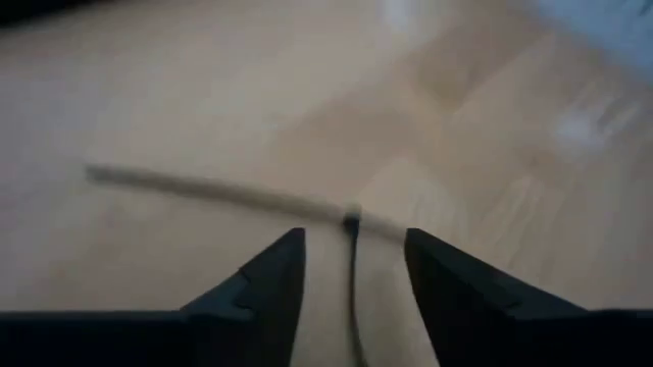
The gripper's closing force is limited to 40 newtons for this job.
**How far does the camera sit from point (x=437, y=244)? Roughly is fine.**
9 cm

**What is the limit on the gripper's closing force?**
The closing force is limited to 40 newtons.

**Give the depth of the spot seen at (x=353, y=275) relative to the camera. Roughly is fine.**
12 cm

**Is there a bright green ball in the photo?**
No, there is no bright green ball in view.

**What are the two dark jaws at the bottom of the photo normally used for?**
They are normally used for gripping and holding things.

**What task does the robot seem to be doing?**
Picking up a thin object

